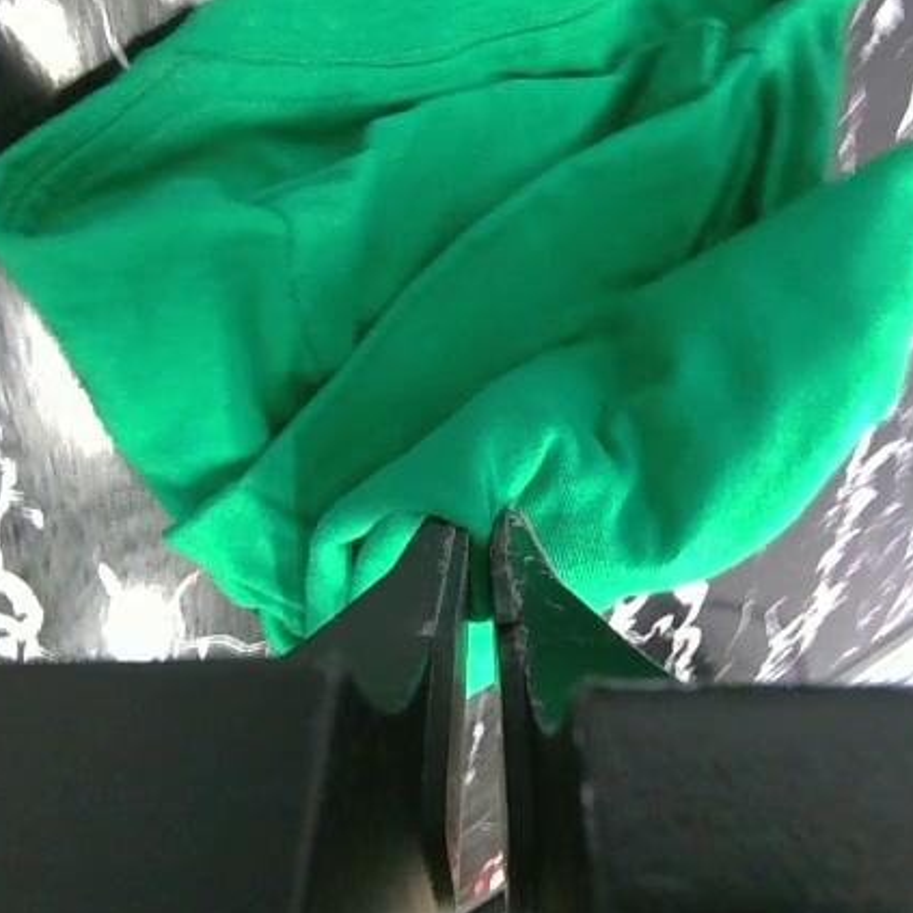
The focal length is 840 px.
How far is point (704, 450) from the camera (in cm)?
17.7
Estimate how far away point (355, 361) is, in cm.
19.2
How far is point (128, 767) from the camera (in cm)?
3.2
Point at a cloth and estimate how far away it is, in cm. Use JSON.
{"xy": [512, 301], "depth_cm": 20.4}
